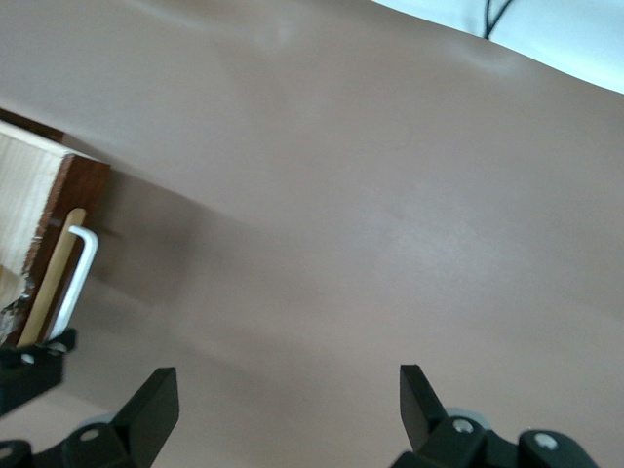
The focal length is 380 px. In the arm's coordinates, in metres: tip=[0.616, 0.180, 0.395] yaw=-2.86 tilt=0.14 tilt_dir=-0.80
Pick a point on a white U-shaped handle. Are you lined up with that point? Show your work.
White U-shaped handle: at (88, 236)
Going straight down, the gripper lands at: (322, 277)
Offset right in the picture ≈ -0.261 m
Offset up in the picture ≈ 0.063 m
Picture right, in the arm's axes = (cos(yaw), sin(yaw)) = (cos(-2.86), sin(-2.86)) = (-0.961, -0.278)
Picture up, in the arm's axes = (-sin(yaw), cos(yaw)) = (0.278, -0.961)
Move = offset right × picture right + offset up × picture up = -0.261 × (-0.961, -0.278) + 0.063 × (0.278, -0.961) = (0.268, 0.012) m
Target = tip + move = (0.616, 0.180) + (0.268, 0.012) = (0.884, 0.192) m
Distance to move = √(0.268² + 0.012²) = 0.268 m
Lined up (within 0.02 m)? 0.268 ≥ 0.02, so no
